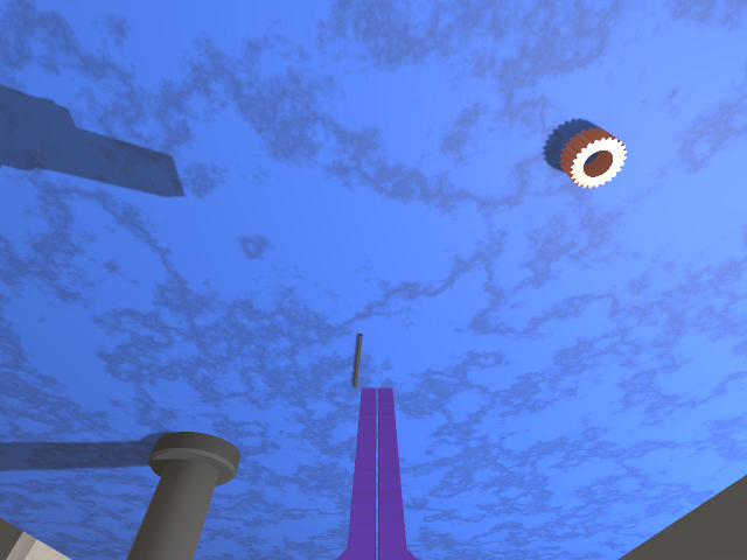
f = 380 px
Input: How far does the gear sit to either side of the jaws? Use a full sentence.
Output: I need to move sideways to line up with the gear, and the move is 11.6 cm right.
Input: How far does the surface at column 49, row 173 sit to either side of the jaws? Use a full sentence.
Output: I need to move sideways to line up with the surface at column 49, row 173, and the move is 18.0 cm left.
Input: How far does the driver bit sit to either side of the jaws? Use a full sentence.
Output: I need to move sideways to line up with the driver bit, and the move is 1.5 cm left.
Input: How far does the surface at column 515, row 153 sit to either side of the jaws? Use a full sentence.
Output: I need to move sideways to line up with the surface at column 515, row 153, and the move is 7.3 cm right.
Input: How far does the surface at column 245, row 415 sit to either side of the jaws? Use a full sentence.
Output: I need to move sideways to line up with the surface at column 245, row 415, and the move is 12.7 cm left.
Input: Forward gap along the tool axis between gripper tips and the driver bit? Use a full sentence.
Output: Moving straight along its axis, the tool tip reaches the level of the driver bit after 11.9 cm.
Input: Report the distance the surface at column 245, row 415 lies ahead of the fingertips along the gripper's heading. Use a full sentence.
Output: The approach-axis offset between the TCP and the surface at column 245, row 415 is 12.3 cm.
